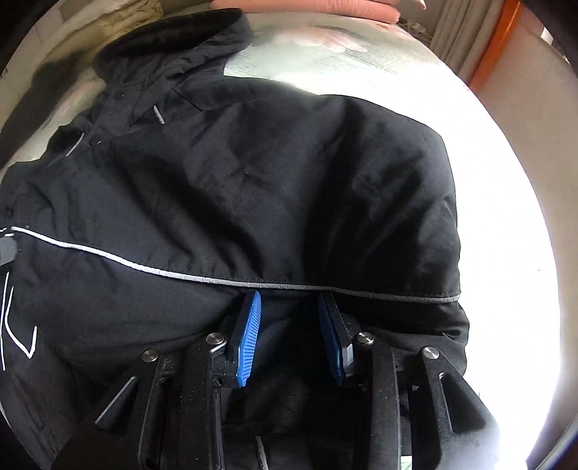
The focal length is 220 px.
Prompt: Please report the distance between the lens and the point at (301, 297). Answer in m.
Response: 0.114 m.

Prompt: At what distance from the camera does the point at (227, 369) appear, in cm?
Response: 6.4 cm.

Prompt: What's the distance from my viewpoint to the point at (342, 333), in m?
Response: 0.078 m.

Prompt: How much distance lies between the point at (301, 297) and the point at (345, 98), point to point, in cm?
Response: 13.6 cm.

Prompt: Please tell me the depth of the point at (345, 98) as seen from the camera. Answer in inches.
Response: 5.2 in.

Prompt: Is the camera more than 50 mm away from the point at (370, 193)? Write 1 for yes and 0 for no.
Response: 1

